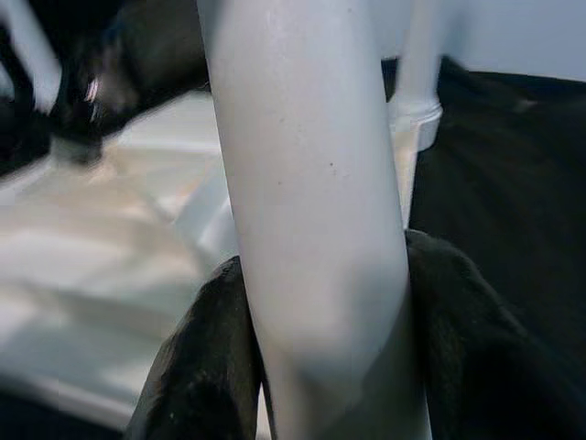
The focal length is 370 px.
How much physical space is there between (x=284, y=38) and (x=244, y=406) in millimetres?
64

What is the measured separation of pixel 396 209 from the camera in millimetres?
75

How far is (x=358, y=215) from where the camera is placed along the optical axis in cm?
6.7

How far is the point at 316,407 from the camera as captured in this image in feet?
0.227

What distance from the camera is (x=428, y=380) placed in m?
0.070

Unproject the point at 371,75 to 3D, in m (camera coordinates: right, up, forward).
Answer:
(0.015, 0.027, 0.072)

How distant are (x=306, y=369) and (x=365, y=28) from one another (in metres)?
0.065

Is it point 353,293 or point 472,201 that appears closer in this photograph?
point 353,293

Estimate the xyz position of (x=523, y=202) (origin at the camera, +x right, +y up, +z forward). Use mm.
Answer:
(213, 12, 341)

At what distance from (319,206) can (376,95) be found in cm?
2.6

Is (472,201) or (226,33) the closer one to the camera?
(226,33)

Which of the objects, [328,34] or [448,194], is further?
[448,194]

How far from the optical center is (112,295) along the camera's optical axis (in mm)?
235

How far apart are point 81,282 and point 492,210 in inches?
13.02

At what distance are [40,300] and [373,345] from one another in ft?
0.762

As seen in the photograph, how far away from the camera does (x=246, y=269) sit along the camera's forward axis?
0.243ft

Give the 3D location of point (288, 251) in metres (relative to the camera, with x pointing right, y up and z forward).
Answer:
(-0.001, -0.007, 0.067)

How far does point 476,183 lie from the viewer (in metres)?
0.363

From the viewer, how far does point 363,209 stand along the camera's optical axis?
6.8 cm

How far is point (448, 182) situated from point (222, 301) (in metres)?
0.339

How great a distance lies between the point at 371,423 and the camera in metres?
0.068
